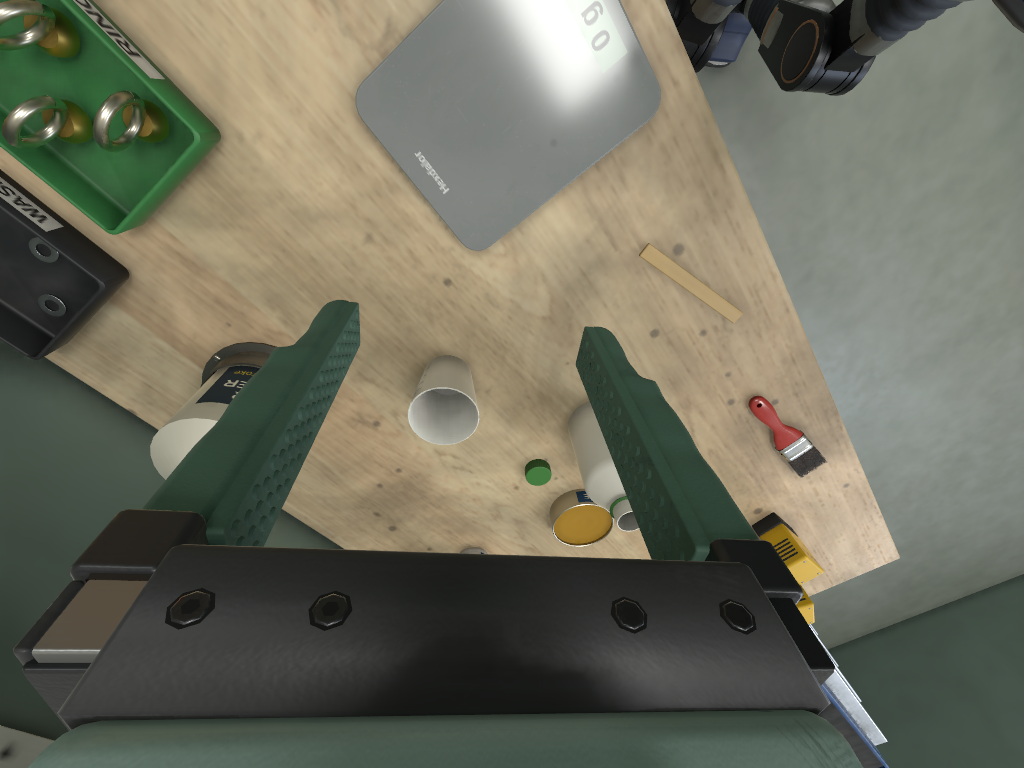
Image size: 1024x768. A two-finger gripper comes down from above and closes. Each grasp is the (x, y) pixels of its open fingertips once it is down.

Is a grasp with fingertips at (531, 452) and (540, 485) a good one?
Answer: Yes

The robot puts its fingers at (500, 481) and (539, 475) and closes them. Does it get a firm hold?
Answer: No

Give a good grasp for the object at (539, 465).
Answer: [[517, 472], [556, 465]]

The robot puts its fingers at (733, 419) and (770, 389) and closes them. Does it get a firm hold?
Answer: No

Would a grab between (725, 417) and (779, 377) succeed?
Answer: No

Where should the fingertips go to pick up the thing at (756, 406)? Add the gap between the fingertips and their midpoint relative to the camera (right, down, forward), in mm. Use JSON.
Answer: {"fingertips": [[762, 453], [809, 421]], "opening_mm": 72, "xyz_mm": [381, 75, 625]}

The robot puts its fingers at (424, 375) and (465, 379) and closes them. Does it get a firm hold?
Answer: No

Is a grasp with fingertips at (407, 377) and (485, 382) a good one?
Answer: Yes

